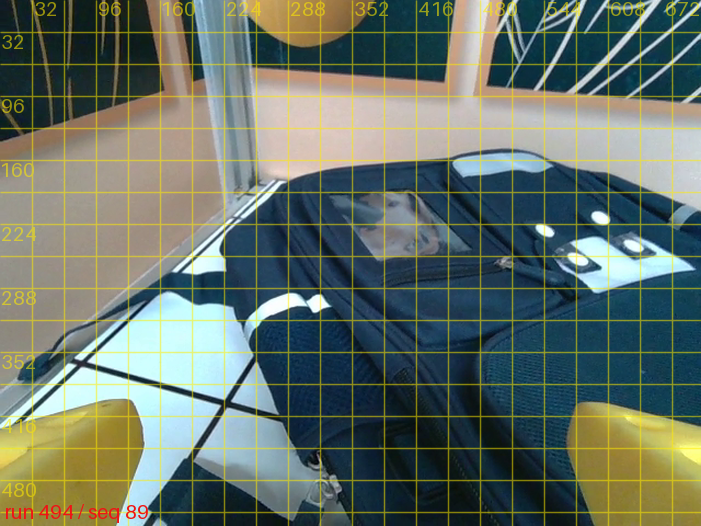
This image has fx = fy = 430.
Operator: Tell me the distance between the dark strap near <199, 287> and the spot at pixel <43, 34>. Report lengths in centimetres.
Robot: 20.0 centimetres
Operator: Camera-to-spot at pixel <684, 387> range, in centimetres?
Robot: 18.8 centimetres
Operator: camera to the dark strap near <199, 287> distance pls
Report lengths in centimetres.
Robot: 32.8 centimetres
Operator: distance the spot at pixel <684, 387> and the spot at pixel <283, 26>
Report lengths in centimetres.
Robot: 46.1 centimetres
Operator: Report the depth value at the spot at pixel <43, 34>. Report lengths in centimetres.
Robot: 28.9 centimetres
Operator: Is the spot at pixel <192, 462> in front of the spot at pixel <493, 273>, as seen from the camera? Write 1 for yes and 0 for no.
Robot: 1
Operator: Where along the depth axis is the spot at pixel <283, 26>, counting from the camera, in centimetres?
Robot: 45.6 centimetres
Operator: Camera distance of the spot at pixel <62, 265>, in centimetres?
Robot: 31.8 centimetres
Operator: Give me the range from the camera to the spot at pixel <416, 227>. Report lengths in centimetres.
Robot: 29.8 centimetres
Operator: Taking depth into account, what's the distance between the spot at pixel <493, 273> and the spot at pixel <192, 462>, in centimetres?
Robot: 19.5 centimetres
